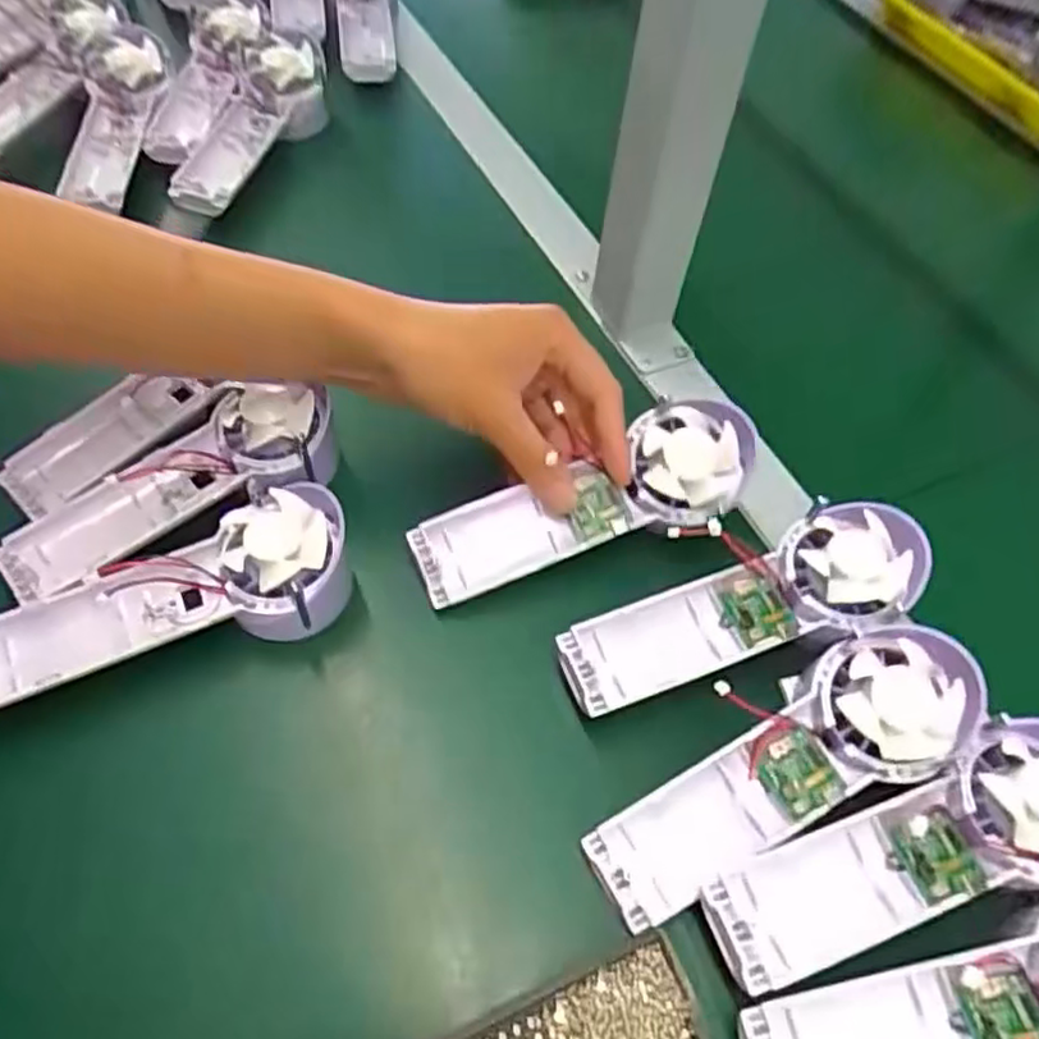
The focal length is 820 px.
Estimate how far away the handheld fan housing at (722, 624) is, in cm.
38.5
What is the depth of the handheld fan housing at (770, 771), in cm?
34.7
